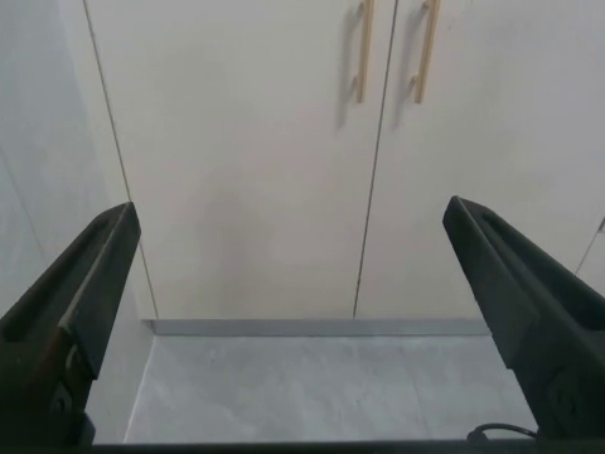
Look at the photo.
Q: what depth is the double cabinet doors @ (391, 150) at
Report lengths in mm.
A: 644 millimetres from the camera.
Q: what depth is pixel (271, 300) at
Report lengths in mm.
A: 799 millimetres from the camera.
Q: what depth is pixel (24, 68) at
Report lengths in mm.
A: 441 millimetres from the camera.
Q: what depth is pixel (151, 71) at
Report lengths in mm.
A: 549 millimetres from the camera.
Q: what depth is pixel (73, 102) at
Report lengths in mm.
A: 538 millimetres from the camera.
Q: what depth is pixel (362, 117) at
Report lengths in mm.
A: 612 millimetres from the camera.
